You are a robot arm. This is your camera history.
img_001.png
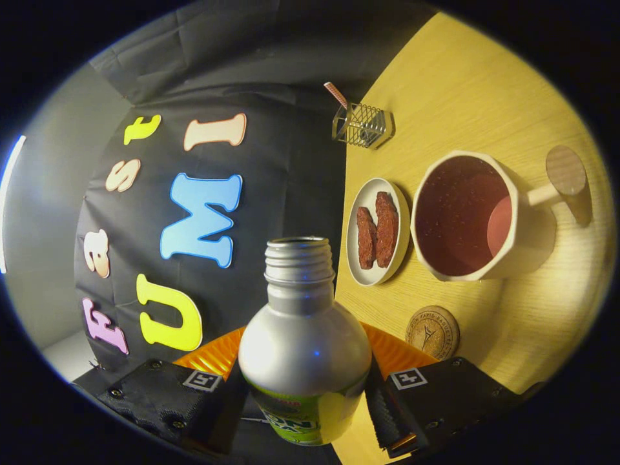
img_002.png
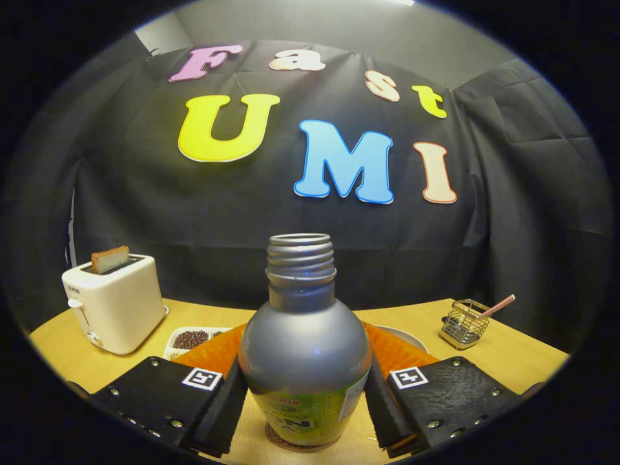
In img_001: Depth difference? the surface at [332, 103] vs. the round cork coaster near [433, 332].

22.9 inches.

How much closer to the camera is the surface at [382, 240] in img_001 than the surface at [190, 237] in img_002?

7.7 inches.

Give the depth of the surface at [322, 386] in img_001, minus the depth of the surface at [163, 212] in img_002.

-15.8 inches.

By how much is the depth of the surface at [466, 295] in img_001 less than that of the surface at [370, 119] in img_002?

18.7 inches.

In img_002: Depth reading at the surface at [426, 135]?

26.8 inches.

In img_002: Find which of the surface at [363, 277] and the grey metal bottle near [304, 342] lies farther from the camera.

The surface at [363, 277].

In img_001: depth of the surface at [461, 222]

4.8 inches.

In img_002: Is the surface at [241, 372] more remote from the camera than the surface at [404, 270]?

No.

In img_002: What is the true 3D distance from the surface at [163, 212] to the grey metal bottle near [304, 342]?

22.2 inches.

